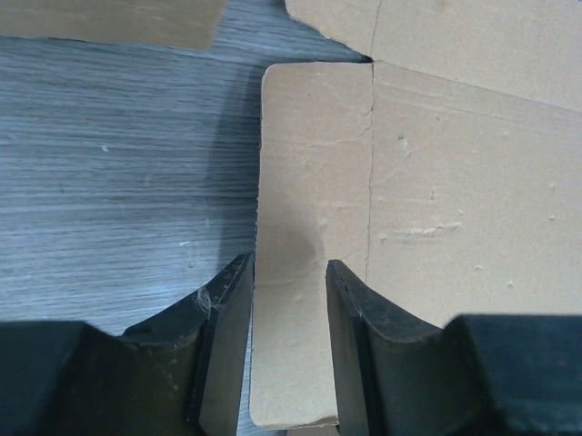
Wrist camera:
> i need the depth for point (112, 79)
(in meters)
0.141 meters
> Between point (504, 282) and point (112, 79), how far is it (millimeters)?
242 millimeters
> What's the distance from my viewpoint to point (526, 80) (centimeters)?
20.8 centimeters
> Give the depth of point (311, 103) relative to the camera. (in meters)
0.167 meters
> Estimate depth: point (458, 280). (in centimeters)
21.1 centimeters
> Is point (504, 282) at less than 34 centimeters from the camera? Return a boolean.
True
